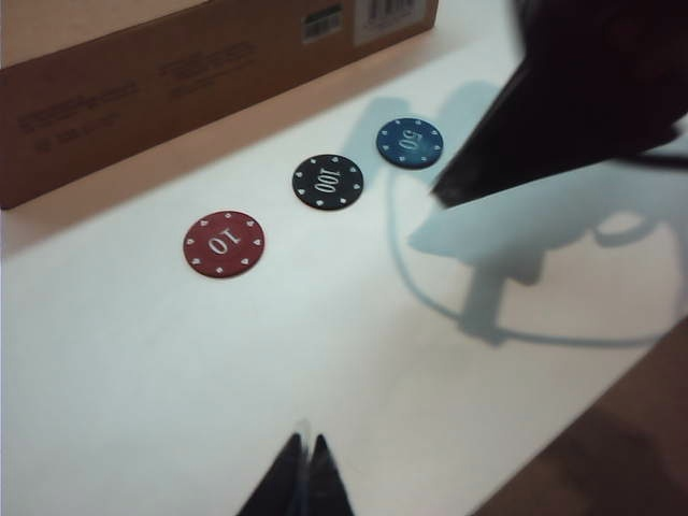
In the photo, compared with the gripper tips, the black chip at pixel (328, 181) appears higher.
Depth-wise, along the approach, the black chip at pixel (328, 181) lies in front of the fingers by 7.3 in.
